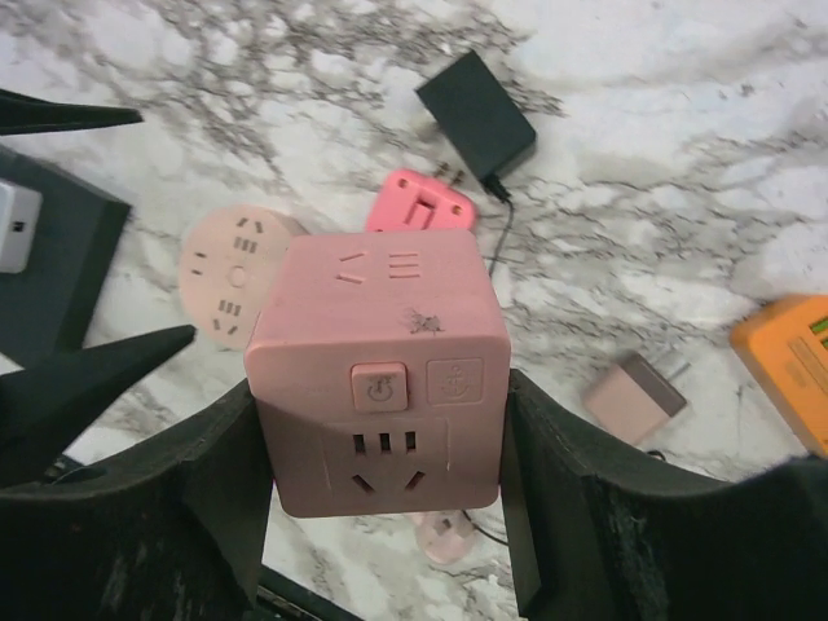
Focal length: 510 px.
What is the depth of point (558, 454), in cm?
9.1
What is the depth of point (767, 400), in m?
0.296
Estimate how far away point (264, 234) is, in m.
0.345
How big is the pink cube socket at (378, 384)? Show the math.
True size ≈ 7.9 cm
Edges: (371, 233), (385, 512)
Size in pixels = √((385 − 371)² + (512 − 233)²) = 279 px
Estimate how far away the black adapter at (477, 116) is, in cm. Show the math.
True size ≈ 7.4 cm
Edges: (443, 70), (514, 167)
Size in pixels = √((514 − 443)² + (167 − 70)²) = 120 px
Depth = focal length × true size / size in pixels = 510 × 7.4 / 120 = 31.4 cm
